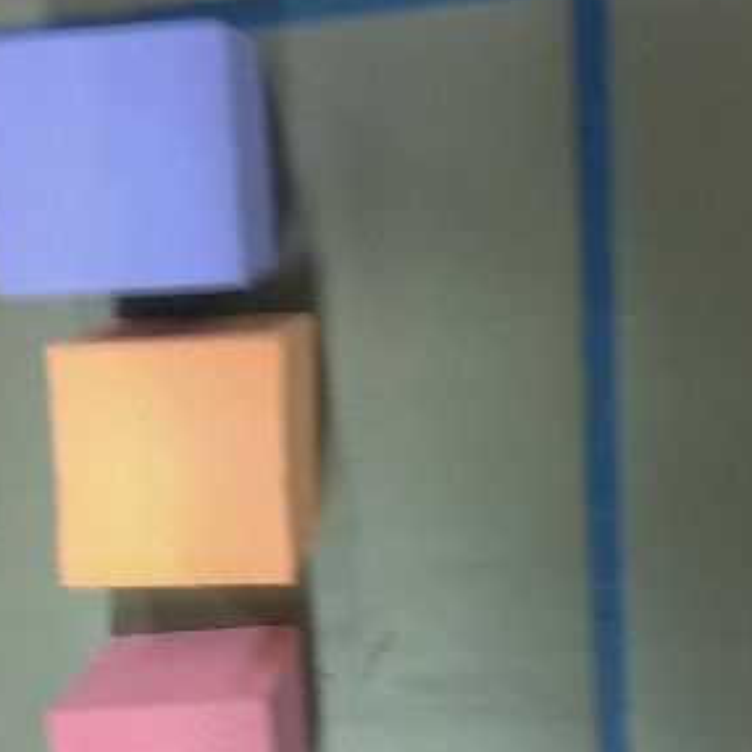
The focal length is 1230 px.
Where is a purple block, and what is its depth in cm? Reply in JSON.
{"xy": [119, 138], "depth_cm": 29.3}
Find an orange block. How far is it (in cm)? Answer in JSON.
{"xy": [182, 419], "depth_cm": 31.2}
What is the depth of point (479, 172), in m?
0.346
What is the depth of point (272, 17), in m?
0.341
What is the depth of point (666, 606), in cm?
37.5
